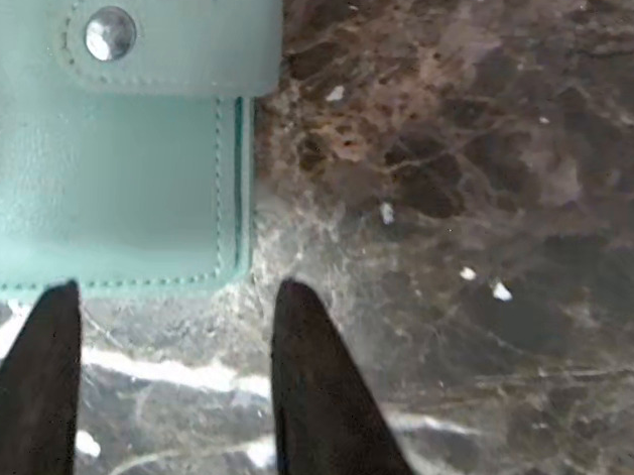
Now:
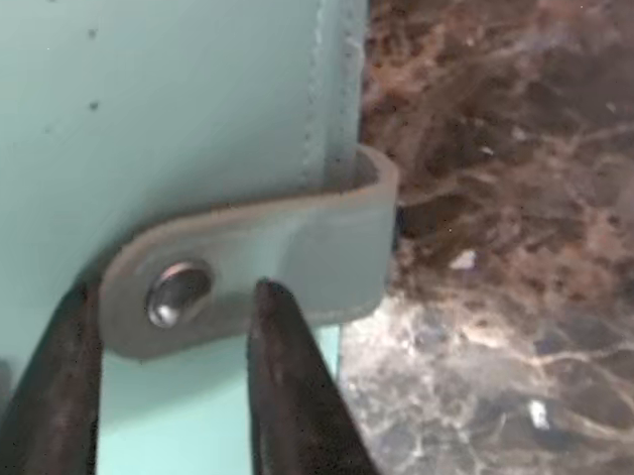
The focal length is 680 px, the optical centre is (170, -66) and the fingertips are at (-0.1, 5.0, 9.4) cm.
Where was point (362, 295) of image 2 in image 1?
[251, 73]
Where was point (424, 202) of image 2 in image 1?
[309, 49]
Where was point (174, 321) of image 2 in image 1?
[113, 58]
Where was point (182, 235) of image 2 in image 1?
out of view
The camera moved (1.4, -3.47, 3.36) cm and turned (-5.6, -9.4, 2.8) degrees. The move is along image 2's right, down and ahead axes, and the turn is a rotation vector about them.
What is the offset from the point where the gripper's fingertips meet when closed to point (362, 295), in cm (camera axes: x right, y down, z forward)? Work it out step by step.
Same point in image 1: (251, 73)
Lens distortion: small
Without the rotation = (251, 73) rotated by (5.6, 9.4, -2.8) degrees = (371, 1)
Disparity in y = 1 - 295 = -294 px
Pixels from centre = 1 - (-66) = 67 px
Depth = (focal length * move down - pixels from centre * move ahead) / disparity = (680 * (-3.47) - 67 * 3.36) / (-294) = (-2359.6 - 225.12) / (-294) = -2584.72 / (-294) = 8.8 cm
Right of the camera ~ 2.5 cm
Down from the camera ~ 4.4 cm
From the fingertips = (right, down, depth) - fingertips = (2.5, 4.4, 8.8) - (-0.1, 5.0, 9.4) = (2.6, -0.6, -0.6) cm
Between the fingers? maybe
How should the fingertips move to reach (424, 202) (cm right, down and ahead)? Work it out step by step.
Same point in image 1: (309, 49)
Lens distortion: small
Without the rotation = (309, 49) rotated by (5.6, 9.4, -2.8) degrees = (432, -25)
Disparity in y = -25 - 202 = -227 px
Pixels from centre = -25 - (-66) = 41 px
Depth = (focal length * move down - pixels from centre * move ahead) / disparity = (680 * (-3.47) - 41 * 3.36) / (-227) = (-2359.6 - 137.76) / (-227) = -2497.36 / (-227) = 11.0 cm
Right of the camera ~ 4.1 cm
Down from the camera ~ 4.0 cm
From the fingertips = (right, down, depth) - fingertips = (4.1, 4.0, 11.0) - (-0.1, 5.0, 9.4) = (4.2, -1.0, 1.6) cm
Between the fingers? no
